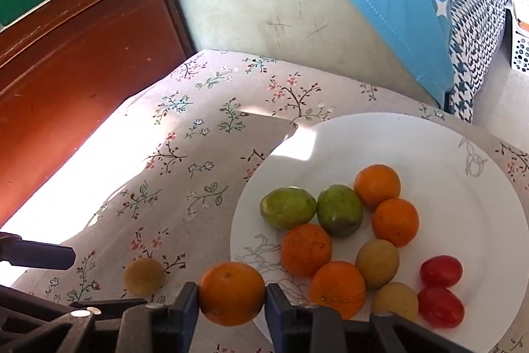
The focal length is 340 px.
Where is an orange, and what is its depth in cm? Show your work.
Pixel: (232, 288)
Endpoints: (231, 261), (231, 325)
Size in the image = 325 - 261 = 64 px
Actual size ≈ 2.7 cm
Depth = focal length × actual size / size in the image = 340 × 2.7 / 64 = 14.3 cm
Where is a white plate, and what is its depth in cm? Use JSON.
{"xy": [467, 204], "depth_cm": 18.9}
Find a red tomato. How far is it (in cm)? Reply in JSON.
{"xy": [439, 306], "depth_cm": 14.9}
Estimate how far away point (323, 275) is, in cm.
17.4
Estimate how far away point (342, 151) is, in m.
0.24
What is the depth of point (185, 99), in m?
0.36
